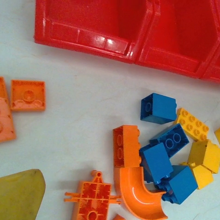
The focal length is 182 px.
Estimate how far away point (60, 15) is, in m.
0.237
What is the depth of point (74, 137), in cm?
21.1
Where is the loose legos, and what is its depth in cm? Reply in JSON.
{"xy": [169, 152], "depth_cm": 24.7}
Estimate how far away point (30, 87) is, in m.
0.194
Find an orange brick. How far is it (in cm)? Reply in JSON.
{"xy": [125, 145], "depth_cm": 20.4}
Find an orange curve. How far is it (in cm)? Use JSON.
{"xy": [138, 191], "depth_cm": 21.6}
